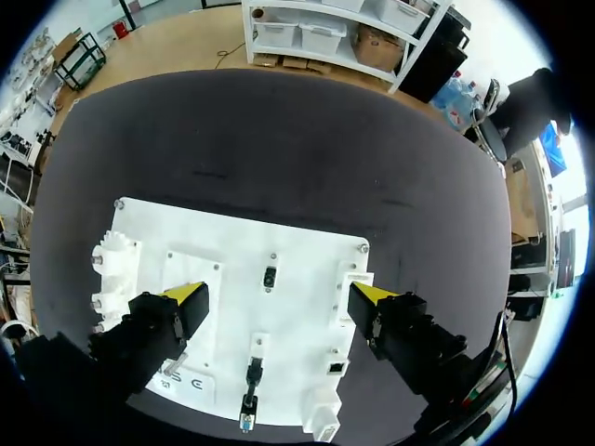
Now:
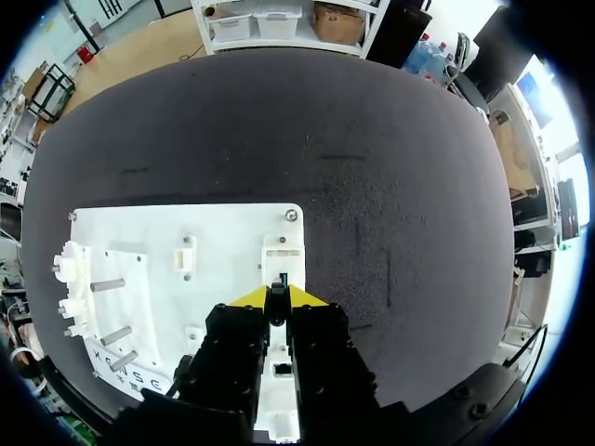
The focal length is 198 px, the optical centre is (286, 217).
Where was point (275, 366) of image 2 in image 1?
[331, 365]
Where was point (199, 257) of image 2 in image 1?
[281, 273]
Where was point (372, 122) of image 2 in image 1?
[420, 175]
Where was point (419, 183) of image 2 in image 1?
[445, 230]
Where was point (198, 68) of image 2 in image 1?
[276, 84]
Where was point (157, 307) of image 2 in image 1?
[225, 313]
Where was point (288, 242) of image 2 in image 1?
[358, 268]
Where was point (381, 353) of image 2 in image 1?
hidden
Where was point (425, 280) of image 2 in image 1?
[437, 305]
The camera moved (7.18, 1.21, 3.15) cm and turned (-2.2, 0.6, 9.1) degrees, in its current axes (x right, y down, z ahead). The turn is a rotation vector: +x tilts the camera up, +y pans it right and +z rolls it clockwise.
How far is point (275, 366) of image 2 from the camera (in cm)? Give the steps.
In image 1: (331, 365)
Lens distortion: too large to triangulate
Depth by eye: about 11.9 cm
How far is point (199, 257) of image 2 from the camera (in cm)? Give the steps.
In image 1: (281, 273)
Lens distortion: too large to triangulate
Depth by eye: about 14.6 cm
